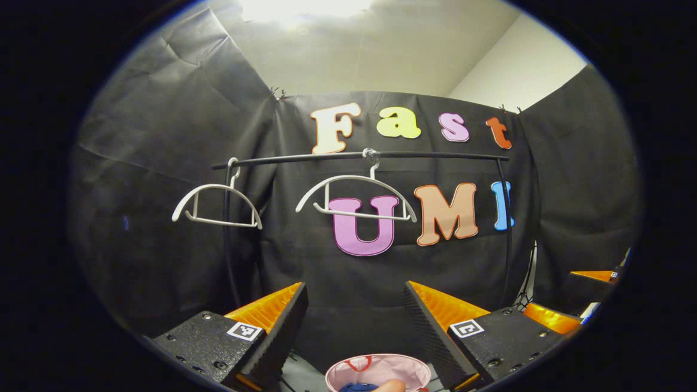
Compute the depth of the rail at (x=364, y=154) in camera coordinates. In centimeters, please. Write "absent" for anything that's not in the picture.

44.9 centimeters

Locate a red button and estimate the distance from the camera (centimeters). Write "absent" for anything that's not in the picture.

absent

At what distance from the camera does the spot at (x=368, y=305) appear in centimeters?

72.0 centimeters

